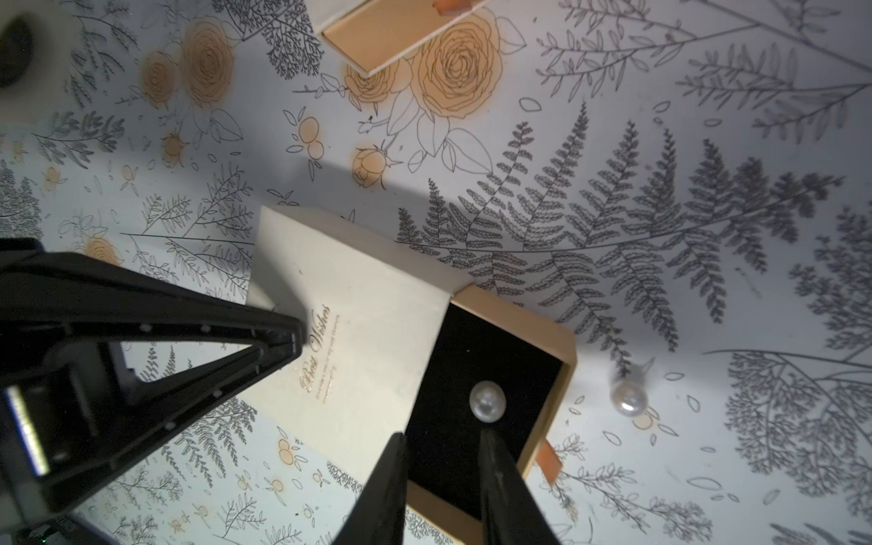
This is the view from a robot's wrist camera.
distance camera to the tiny shiny bead at [486, 396]:
11.2 centimetres
lateral correction for the tiny shiny bead at [486, 396]:
Right
